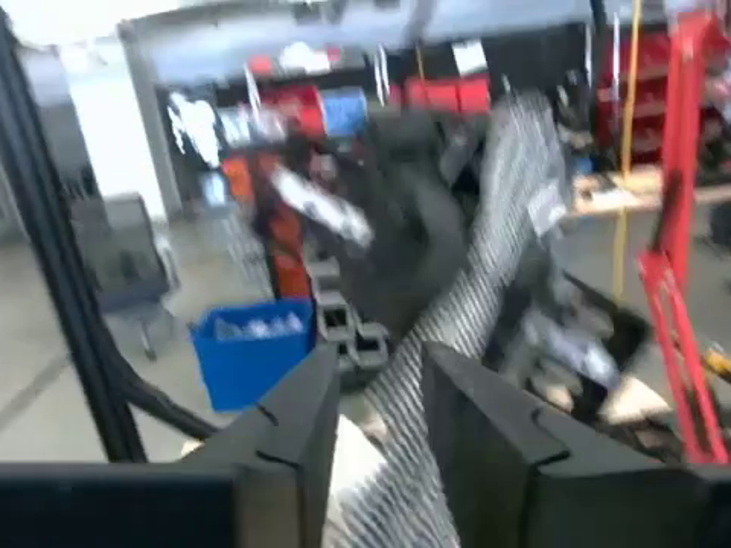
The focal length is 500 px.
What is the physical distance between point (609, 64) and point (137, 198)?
3.944 m

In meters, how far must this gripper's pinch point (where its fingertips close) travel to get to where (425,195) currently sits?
0.113

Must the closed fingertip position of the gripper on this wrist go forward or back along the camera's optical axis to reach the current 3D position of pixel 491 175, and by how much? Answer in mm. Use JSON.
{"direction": "forward", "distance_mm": 125}

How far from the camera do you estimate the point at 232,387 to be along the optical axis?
2.280m

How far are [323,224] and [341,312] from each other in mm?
2087

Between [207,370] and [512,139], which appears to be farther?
[207,370]

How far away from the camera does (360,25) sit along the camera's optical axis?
4264mm

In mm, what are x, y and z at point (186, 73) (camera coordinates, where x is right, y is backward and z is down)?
(-1646, -4397, -1838)

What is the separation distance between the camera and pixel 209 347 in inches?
87.53

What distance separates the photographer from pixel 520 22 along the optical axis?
14.650ft

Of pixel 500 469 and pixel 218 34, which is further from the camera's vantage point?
pixel 218 34

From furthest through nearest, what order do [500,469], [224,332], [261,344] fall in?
[224,332], [261,344], [500,469]

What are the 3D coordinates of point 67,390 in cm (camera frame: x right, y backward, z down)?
(-174.9, -274.6, 68.4)

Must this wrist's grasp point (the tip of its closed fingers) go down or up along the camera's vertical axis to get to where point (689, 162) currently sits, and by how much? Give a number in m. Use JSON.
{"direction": "up", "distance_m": 0.125}

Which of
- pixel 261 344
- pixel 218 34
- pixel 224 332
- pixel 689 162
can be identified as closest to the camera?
pixel 689 162

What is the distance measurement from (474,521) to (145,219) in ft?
11.612

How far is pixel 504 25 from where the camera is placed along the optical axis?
4492 millimetres

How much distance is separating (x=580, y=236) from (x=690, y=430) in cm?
381.1

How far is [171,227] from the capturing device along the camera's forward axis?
486.3cm

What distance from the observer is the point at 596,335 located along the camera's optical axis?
0.231 meters

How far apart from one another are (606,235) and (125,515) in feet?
14.514

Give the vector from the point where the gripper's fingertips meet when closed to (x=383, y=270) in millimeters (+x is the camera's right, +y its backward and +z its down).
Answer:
(4, -94, -21)

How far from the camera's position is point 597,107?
427.2cm

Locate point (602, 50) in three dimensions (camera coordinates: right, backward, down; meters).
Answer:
(1.998, -4.315, -1.894)

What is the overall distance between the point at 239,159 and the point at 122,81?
287.0 cm

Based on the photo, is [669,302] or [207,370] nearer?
[669,302]

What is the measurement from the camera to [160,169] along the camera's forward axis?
4.742m
